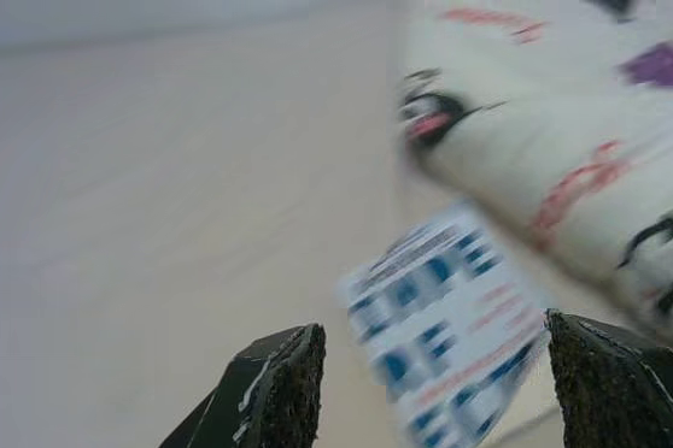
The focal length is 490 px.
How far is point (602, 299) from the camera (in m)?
0.39
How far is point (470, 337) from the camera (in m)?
0.37
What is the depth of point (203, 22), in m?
0.88
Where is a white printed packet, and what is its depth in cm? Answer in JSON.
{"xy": [446, 318], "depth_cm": 38.7}
